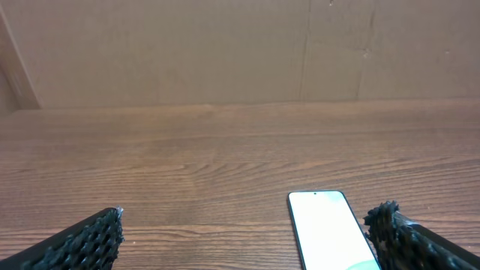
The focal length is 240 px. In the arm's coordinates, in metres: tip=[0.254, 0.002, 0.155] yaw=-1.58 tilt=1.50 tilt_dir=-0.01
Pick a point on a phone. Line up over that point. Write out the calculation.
Phone: at (334, 247)
Going straight down, the gripper lands: below the image
Offset right in the image ≈ 0.099 m
Offset up in the image ≈ 0.098 m
Image right, in the arm's axes = (cos(yaw), sin(yaw)) = (cos(-1.58), sin(-1.58)) = (-0.009, -1.000)
Image up, in the arm's axes = (-sin(yaw), cos(yaw)) = (1.000, -0.009)
Move = offset right × image right + offset up × image up = 0.099 × (-0.009, -1.000) + 0.098 × (1.000, -0.009) = (0.097, -0.100) m
Goal = tip + move = (0.254, 0.002) + (0.097, -0.100) = (0.351, -0.098) m
Length of the move = √(0.097² + (-0.100)²) = 0.139 m
Already lined up (within 0.02 m)? 0.139 ≥ 0.02, so no
